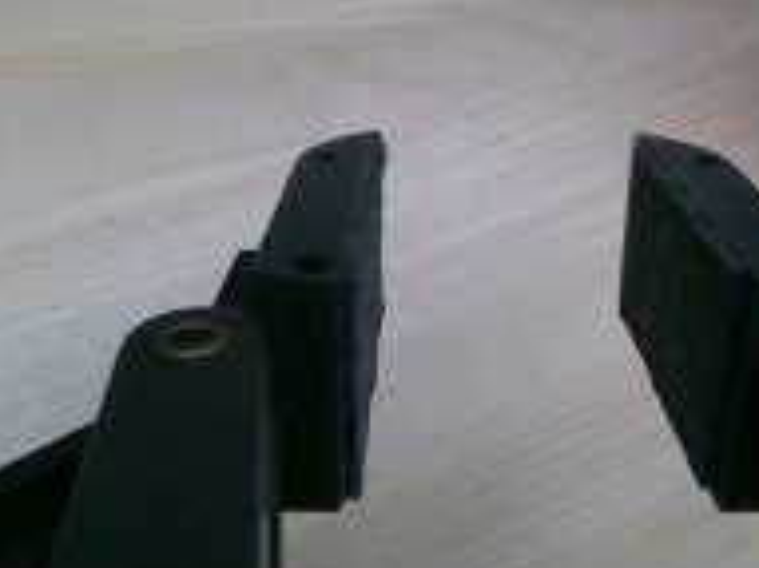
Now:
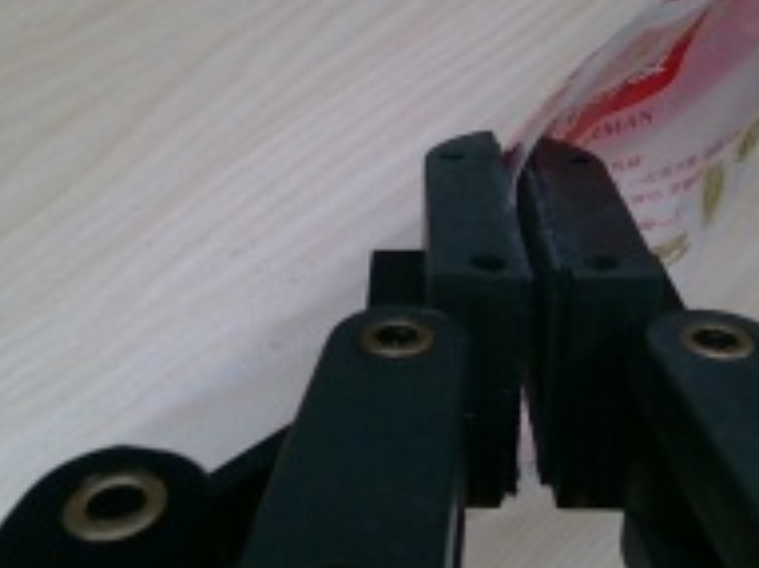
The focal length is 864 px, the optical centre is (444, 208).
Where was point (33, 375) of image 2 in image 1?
out of view
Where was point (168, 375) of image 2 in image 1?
out of view
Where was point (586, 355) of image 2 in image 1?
on the gripper
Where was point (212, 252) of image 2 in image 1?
out of view
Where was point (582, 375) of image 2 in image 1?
on the gripper
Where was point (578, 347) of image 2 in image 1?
on the gripper
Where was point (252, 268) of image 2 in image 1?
out of view
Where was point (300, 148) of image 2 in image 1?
out of view
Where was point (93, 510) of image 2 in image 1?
on the gripper
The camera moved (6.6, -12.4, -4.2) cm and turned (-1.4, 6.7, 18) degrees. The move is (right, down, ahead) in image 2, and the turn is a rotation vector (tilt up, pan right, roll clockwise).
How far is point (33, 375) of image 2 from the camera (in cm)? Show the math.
Match in image 1: out of view, so can't triangulate
Depth by eye ≈ 25.5 cm
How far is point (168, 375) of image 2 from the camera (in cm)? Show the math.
Match in image 1: out of view, so can't triangulate
Depth by eye ≈ 26.2 cm
